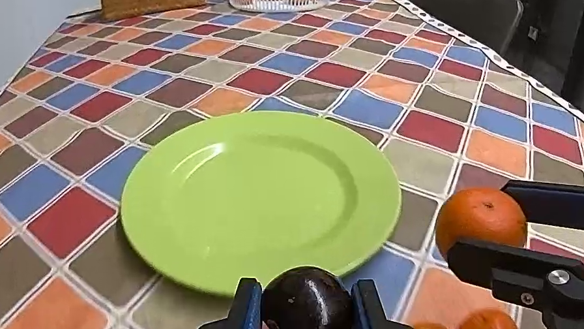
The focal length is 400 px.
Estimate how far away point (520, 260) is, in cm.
11.9
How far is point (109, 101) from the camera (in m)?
0.47
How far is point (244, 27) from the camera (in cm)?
69.8
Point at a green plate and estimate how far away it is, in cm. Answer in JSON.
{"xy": [257, 194], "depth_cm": 32.3}
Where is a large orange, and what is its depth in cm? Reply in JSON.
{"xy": [474, 212], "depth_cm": 14.1}
